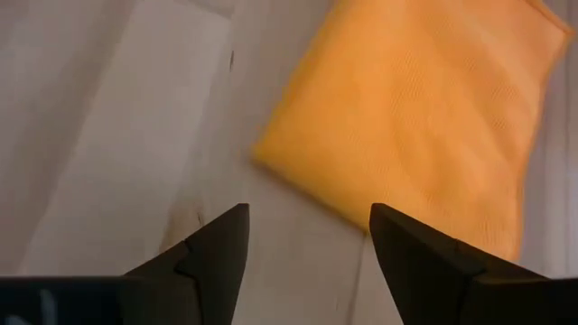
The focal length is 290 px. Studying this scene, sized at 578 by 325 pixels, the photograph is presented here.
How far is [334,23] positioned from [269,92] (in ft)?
0.18

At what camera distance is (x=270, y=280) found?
0.420 ft

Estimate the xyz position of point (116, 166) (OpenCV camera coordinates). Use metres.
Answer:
(-0.066, 0.001, 0.113)

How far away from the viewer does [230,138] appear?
0.13 metres

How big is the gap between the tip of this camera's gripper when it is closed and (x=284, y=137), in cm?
4.2

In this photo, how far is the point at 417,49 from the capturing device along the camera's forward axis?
0.17 m

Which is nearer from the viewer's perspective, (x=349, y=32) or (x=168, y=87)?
(x=168, y=87)

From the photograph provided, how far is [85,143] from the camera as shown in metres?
0.11

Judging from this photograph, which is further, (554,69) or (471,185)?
(554,69)

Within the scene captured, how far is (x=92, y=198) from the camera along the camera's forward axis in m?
0.11

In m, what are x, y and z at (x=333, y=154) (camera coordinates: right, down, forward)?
(0.022, -0.004, 0.141)

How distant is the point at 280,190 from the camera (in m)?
0.14

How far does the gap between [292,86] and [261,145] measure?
35 mm

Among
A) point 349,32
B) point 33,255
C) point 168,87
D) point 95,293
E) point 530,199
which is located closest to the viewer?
point 95,293

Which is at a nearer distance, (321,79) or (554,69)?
(321,79)

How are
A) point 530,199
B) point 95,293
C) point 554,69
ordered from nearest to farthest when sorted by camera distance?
point 95,293
point 530,199
point 554,69

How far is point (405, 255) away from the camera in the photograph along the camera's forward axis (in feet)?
0.27

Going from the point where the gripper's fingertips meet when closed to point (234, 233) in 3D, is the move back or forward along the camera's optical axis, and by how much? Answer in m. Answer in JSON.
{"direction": "back", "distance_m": 0.026}

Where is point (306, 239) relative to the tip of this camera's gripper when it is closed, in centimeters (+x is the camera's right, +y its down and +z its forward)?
(-0.2, 1.7, 2.8)

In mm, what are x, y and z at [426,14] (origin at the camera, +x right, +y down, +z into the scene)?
(82, -88, 171)

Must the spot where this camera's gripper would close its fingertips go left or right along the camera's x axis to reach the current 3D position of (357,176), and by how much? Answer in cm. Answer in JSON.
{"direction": "right", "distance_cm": 2.3}

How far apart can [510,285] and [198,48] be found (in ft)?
0.45

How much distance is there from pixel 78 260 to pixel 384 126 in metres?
0.14

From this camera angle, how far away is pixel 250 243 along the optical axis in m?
0.13

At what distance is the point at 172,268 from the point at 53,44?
0.11 meters

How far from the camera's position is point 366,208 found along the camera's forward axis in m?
0.14

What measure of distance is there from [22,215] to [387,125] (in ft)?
0.52
